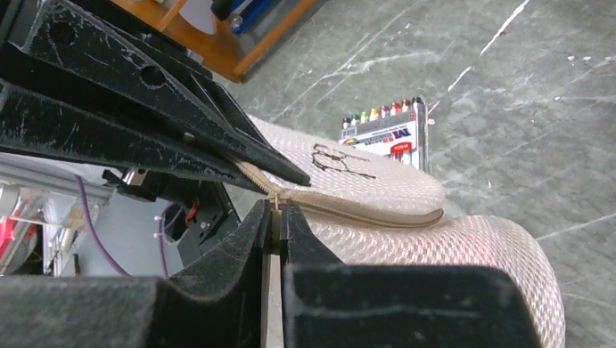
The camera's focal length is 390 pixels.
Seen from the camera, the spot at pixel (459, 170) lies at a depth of 13.7 in.
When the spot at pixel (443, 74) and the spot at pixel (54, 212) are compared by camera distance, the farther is the spot at pixel (54, 212).
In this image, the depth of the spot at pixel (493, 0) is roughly 14.7 in.
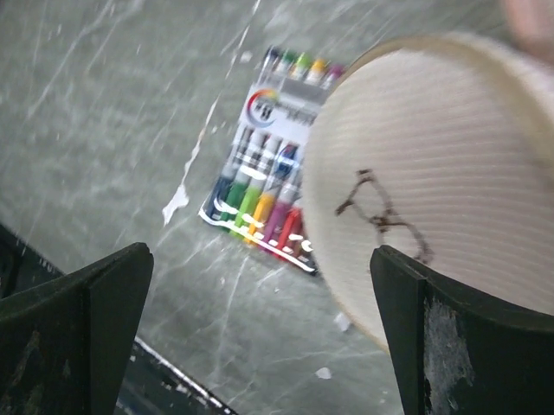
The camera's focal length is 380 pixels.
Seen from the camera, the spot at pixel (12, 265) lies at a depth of 14.9 in.
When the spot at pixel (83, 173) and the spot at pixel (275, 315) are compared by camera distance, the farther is the spot at pixel (83, 173).
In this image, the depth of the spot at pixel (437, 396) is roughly 3.5 in.
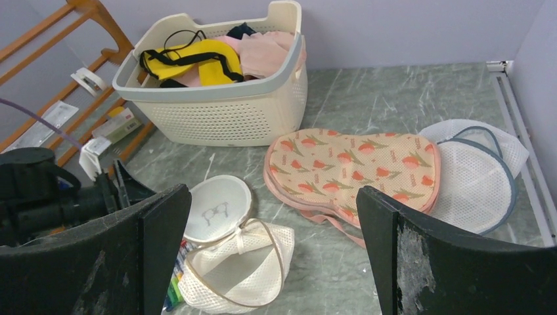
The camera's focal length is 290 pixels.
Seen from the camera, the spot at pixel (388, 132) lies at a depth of 21.1 in.
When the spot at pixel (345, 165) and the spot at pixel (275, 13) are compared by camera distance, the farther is the spot at pixel (275, 13).
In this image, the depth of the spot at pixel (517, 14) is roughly 22.2 in.
